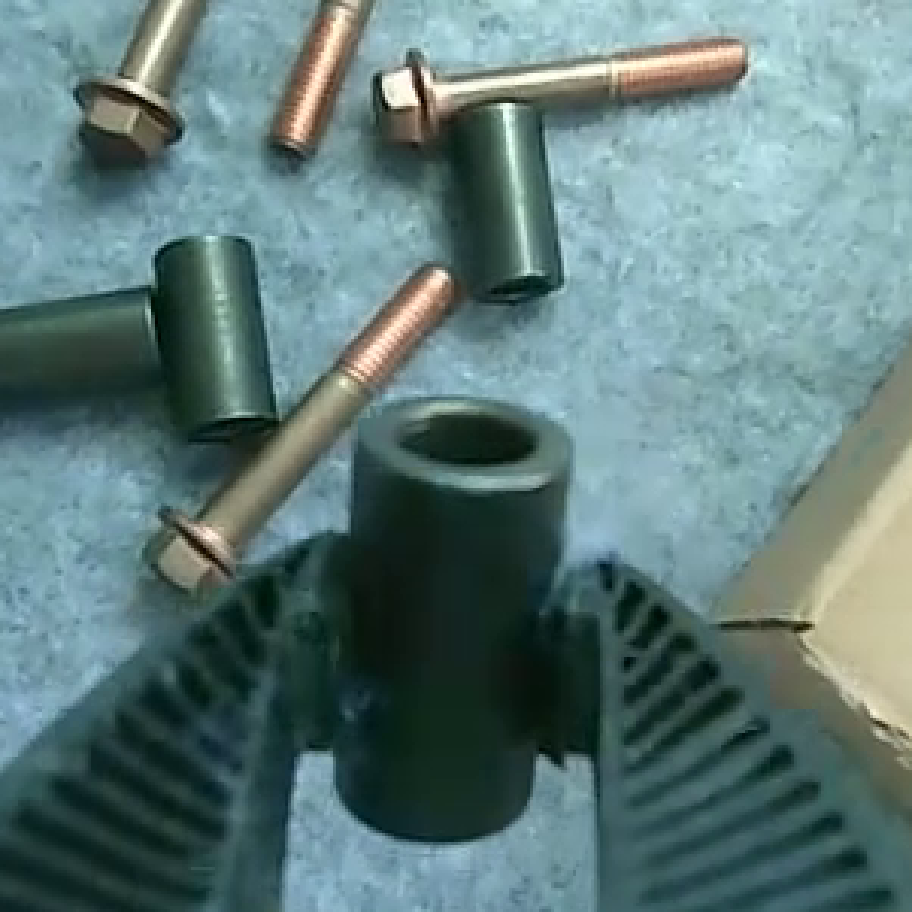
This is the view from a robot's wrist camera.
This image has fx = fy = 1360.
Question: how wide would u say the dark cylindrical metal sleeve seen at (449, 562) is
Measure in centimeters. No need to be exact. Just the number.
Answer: 2

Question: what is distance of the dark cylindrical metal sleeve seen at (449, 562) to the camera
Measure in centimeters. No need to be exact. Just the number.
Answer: 12

